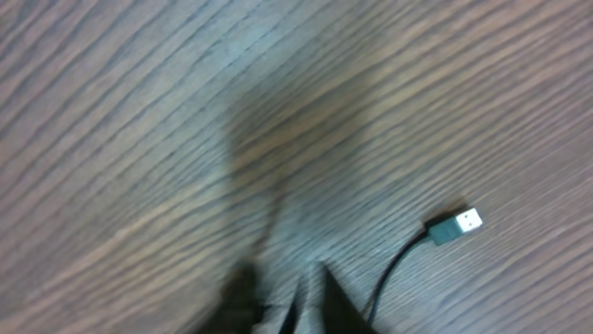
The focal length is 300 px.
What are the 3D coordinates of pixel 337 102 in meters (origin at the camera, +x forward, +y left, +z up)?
(0.169, -0.025, 0.035)

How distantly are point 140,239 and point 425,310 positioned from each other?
7.74 inches

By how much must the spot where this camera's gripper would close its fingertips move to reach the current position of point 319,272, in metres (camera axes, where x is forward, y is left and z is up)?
(0.102, -0.017, -0.035)

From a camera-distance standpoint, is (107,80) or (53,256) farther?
(53,256)

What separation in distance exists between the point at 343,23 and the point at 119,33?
11.6 centimetres

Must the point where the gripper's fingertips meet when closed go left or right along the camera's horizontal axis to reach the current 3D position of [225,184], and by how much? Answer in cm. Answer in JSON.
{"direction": "left", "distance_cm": 4.0}

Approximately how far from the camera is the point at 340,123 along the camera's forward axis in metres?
0.172

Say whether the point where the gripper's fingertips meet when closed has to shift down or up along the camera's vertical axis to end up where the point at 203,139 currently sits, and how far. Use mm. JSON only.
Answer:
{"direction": "up", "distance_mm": 49}

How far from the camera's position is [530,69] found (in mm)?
170

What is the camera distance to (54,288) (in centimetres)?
18.9

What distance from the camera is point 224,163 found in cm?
17.4

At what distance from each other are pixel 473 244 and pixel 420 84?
113mm

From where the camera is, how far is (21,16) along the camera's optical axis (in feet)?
0.489

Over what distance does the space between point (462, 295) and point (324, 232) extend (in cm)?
11.1

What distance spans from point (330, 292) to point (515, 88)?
0.173 metres

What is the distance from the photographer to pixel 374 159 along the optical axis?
0.178 metres

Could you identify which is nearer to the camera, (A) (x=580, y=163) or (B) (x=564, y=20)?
(B) (x=564, y=20)

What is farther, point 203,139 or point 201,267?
point 201,267

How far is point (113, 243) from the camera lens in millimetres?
183

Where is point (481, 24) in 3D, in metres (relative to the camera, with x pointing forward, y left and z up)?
(0.162, -0.102, 0.077)

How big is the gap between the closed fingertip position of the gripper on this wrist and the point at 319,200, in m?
0.091

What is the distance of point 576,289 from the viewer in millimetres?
212

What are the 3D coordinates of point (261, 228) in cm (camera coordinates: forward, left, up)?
(18.6, 2.0, -3.9)

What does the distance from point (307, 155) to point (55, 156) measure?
142 mm

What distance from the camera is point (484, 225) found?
0.638 ft
